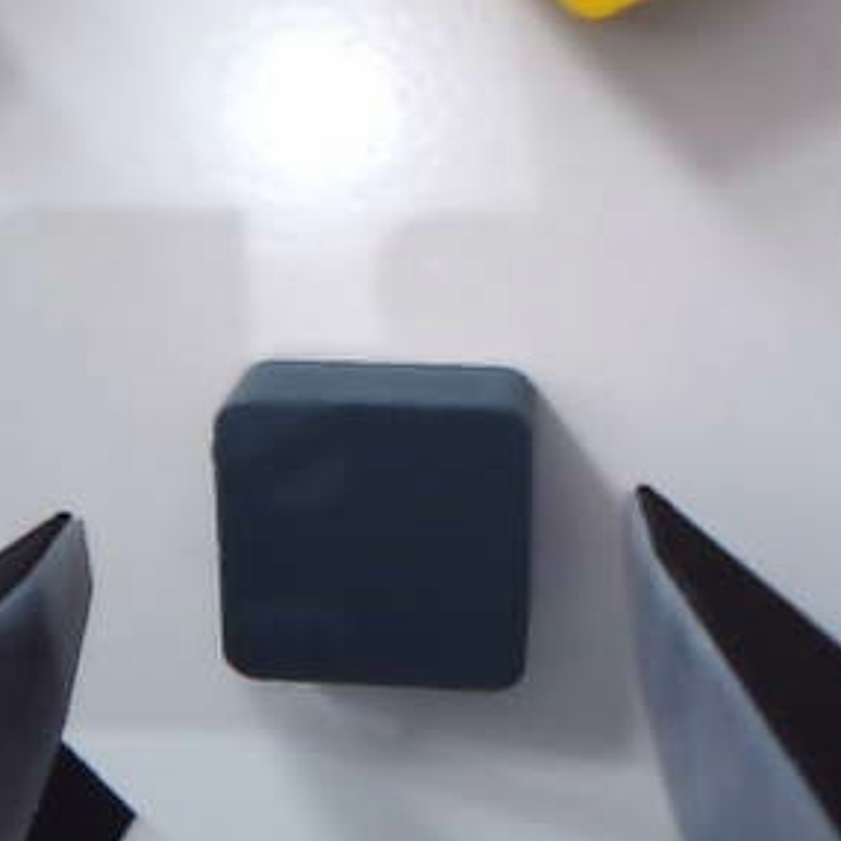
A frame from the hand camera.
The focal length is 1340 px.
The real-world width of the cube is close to 3.2 centimeters.
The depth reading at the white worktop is 13.7 centimeters.
